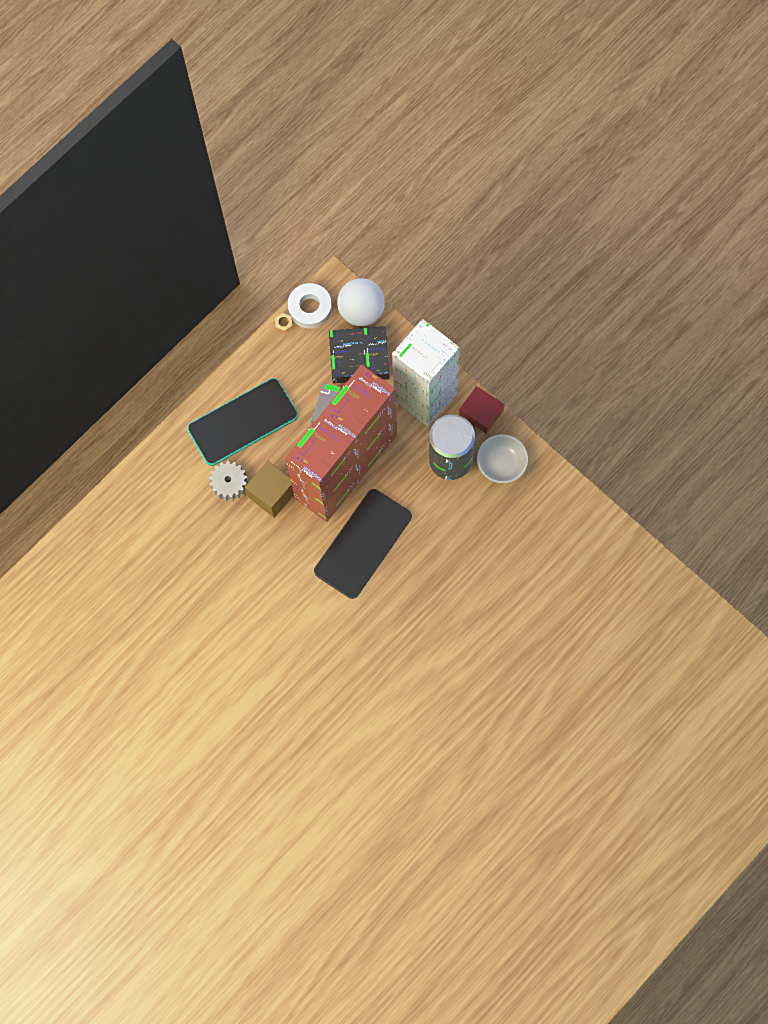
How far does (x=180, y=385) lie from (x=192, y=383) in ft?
0.077

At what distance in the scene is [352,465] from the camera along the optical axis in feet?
8.298

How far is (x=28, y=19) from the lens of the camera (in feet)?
11.734

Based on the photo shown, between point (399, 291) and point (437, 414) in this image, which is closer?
point (437, 414)

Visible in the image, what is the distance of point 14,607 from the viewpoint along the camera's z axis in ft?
8.527

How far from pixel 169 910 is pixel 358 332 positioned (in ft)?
2.970

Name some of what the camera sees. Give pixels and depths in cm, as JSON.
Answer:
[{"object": "ball", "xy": [361, 302], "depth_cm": 264.4}, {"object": "box", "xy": [425, 372], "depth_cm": 247.1}]

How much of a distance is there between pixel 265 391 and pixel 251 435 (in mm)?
74

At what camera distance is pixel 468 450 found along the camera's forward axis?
8.292 feet

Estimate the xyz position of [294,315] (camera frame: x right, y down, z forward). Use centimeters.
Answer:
(-13.8, -30.4, 269.5)

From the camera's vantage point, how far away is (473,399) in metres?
2.641

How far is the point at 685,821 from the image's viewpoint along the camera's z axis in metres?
2.497

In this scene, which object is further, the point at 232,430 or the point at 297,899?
the point at 232,430

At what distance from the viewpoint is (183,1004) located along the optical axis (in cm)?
244.2

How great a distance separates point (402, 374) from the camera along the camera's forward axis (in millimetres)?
2530

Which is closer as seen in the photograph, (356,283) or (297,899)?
(297,899)

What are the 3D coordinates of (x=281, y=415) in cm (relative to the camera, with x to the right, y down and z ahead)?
(-15.7, -14.7, 266.3)

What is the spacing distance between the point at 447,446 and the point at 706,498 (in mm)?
914
